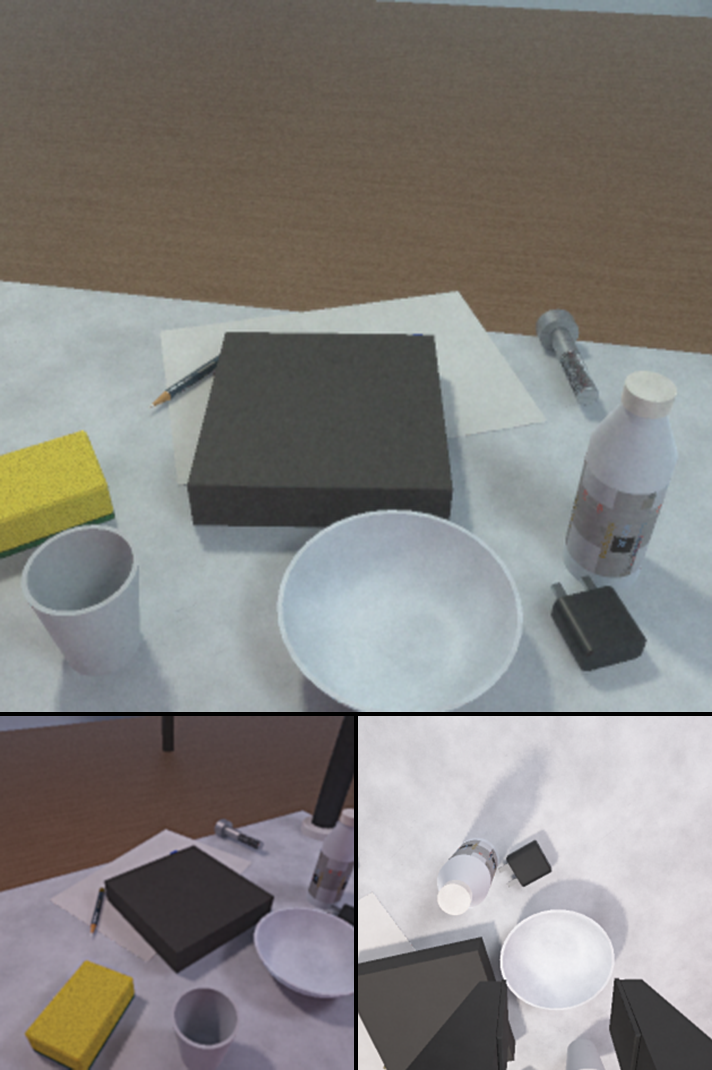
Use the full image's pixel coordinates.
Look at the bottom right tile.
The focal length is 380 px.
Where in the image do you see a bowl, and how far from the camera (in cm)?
(557,959), 54.3 cm

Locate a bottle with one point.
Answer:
(466,875)

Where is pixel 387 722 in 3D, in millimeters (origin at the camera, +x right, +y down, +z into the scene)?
(-167, -192, 453)

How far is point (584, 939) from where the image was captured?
0.530 m

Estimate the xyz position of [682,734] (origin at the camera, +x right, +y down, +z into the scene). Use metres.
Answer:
(0.169, -0.178, 0.457)

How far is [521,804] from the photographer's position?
48.1 cm

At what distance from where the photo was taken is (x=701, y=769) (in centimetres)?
46.8

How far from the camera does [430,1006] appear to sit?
52.2 cm

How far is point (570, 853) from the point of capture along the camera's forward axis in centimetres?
50.0

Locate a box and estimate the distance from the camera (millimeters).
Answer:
(416, 997), 518 millimeters

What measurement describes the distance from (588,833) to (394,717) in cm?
26.0

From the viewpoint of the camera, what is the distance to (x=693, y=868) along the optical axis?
1.658 feet

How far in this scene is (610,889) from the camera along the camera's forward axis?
1.689ft

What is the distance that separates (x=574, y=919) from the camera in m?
0.508

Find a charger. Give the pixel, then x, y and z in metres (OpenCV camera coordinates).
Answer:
[526, 864], at (-0.009, -0.033, 0.481)
